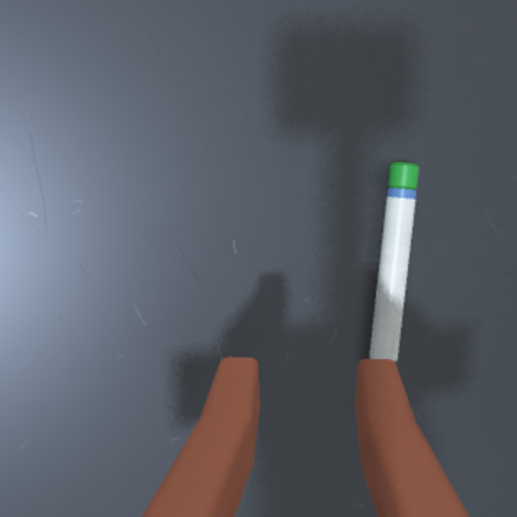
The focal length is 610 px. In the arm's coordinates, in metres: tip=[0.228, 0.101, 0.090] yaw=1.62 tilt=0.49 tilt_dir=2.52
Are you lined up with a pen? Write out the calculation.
Pen: at (394, 260)
Where the gripper would land: (241, 315)
Offset right in the picture ≈ 0.055 m
Offset up in the picture ≈ 0.018 m
Picture right, in the arm's axes = (cos(yaw), sin(yaw)) = (cos(1.62), sin(1.62)) = (-0.049, 0.999)
Picture up, in the arm's axes = (-sin(yaw), cos(yaw)) = (-0.999, -0.049)
Move = offset right × picture right + offset up × picture up = 0.055 × (-0.049, 0.999) + 0.018 × (-0.999, -0.049) = (-0.021, 0.054) m
Target = tip + move = (0.228, 0.101) + (-0.021, 0.054) = (0.207, 0.155) m
Length of the move = √((-0.021)² + 0.054²) = 0.058 m
Lined up (within 0.02 m)? 0.058 ≥ 0.02, so no
